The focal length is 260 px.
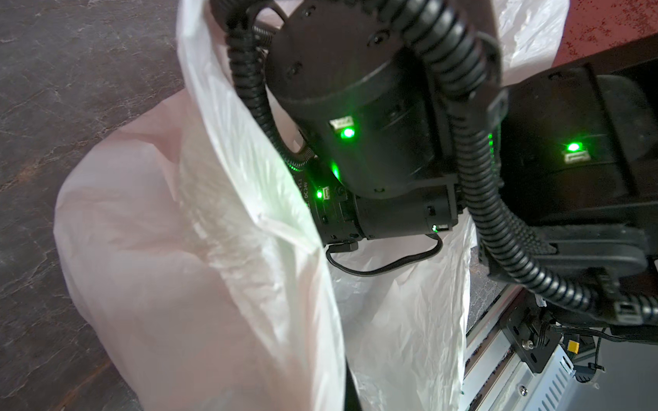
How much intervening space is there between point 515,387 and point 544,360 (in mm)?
58

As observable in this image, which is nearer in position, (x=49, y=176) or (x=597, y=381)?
(x=49, y=176)

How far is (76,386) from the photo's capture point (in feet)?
0.632

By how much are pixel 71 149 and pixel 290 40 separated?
0.287 m

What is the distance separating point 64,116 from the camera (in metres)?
0.252

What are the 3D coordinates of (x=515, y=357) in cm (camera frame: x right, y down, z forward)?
(23.8, 18.2, 33.4)

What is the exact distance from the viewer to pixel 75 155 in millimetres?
243

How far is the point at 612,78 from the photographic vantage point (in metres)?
0.099

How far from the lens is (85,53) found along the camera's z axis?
280 millimetres

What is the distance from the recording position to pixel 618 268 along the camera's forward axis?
0.302ft

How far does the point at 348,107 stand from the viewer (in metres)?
0.068

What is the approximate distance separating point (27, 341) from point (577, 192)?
34.4cm

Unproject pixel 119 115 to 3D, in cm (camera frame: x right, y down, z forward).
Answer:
(-21.9, -8.8, 27.0)

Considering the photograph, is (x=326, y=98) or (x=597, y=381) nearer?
(x=326, y=98)

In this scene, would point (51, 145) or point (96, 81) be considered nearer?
point (51, 145)

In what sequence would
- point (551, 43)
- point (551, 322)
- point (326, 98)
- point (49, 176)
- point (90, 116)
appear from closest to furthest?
1. point (326, 98)
2. point (551, 43)
3. point (49, 176)
4. point (90, 116)
5. point (551, 322)

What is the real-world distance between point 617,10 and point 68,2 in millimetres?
787

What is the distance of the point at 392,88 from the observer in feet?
0.228

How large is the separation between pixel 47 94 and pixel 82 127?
0.045 m

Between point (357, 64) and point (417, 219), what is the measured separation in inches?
3.00

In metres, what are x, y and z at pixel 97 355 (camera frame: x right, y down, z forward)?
(-0.182, 0.110, 0.202)

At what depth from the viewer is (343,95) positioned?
0.066 meters

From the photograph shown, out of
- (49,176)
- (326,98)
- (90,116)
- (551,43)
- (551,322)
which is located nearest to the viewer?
(326,98)
